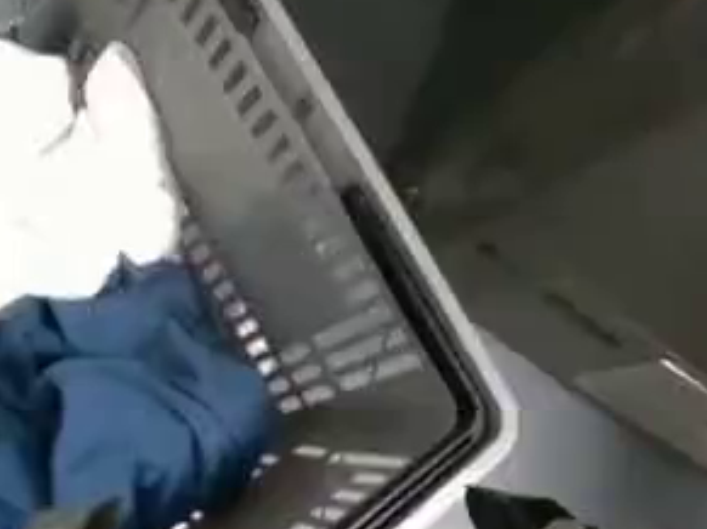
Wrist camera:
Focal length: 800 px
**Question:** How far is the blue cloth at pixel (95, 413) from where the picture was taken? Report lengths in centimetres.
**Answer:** 43.9 centimetres or so.

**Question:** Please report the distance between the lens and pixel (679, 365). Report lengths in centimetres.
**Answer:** Somewhere near 65.2 centimetres.

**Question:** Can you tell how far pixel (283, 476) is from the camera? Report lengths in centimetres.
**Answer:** That's 52.0 centimetres.

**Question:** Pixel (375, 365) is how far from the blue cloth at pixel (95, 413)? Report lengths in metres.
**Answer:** About 0.168 metres apart.

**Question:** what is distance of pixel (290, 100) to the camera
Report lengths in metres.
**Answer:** Close to 0.452 metres.

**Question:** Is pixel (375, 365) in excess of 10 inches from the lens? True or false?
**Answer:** true

